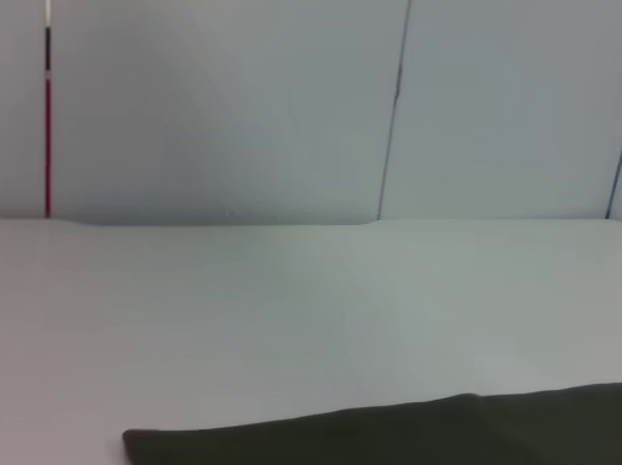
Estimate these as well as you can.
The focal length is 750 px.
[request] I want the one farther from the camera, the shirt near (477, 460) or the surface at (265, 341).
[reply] surface at (265, 341)
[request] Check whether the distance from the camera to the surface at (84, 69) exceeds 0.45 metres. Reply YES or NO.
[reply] YES
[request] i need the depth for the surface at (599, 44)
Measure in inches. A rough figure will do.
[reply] 39
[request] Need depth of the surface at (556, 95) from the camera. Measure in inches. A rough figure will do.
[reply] 39
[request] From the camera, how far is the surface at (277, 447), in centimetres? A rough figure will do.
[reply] 45
